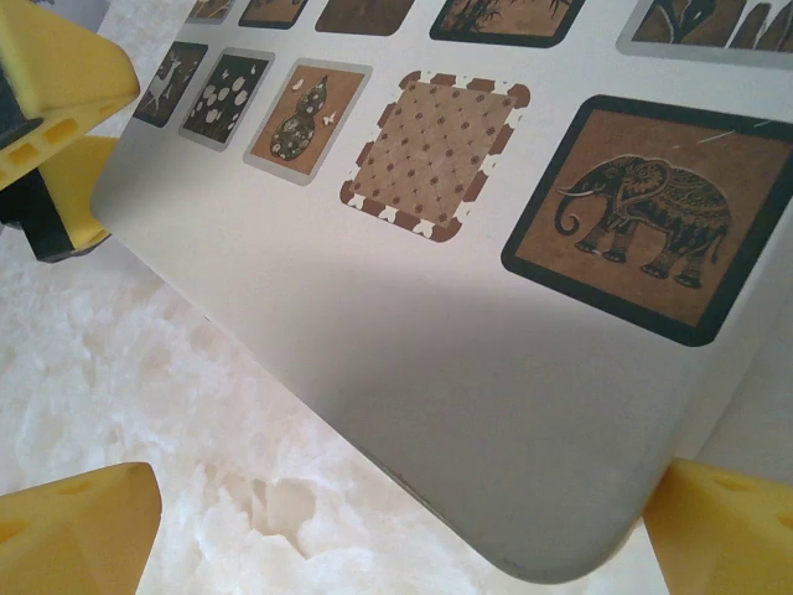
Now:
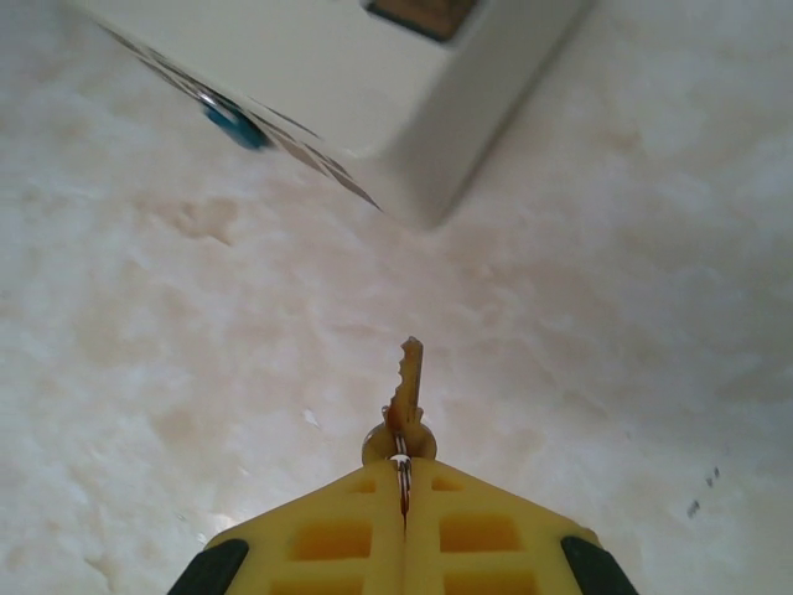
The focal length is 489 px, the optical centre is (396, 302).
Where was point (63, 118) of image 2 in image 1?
[149, 344]
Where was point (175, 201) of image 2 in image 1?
[246, 473]
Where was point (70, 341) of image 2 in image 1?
out of view
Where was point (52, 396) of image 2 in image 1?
out of view
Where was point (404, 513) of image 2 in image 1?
on the gripper
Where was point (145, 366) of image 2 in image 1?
out of view
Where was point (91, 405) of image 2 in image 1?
out of view
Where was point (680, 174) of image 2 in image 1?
out of view
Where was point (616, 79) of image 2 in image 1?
out of view
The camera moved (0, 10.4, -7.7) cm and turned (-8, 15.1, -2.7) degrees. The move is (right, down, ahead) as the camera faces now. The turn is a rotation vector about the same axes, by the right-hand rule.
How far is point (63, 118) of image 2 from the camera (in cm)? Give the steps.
Match in image 1: (149, 344)
Lens distortion: small
With the camera's turn undone = (149, 344) rotated by (8, -15.1, 2.7) degrees = (-43, 259)
Shift in y = 259 − 118 = 141 px
Pixels from centre = 259 − 302 = -43 px
Depth = (focal length × move down − pixels from centre × move ahead) / shift = (489 × 10.4 − (-43) × (-7.7)) / 141 = (5085.6 − 331.1) / 141 = 4754.5 / 141 = 33.7 cm
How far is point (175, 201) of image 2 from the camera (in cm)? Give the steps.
Match in image 1: (246, 473)
Lens distortion: small
With the camera's turn undone = (246, 473) rotated by (8, -15.1, 2.7) degrees = (91, 405)
Shift in y = 405 − 201 = 204 px
Pixels from centre = 405 − 302 = 103 px
Depth = (focal length × move down − pixels from centre × move ahead) / shift = (489 × 10.4 − 103 × (-7.7)) / 204 = (5085.6 − (-793.1)) / 204 = 5878.7 / 204 = 28.8 cm
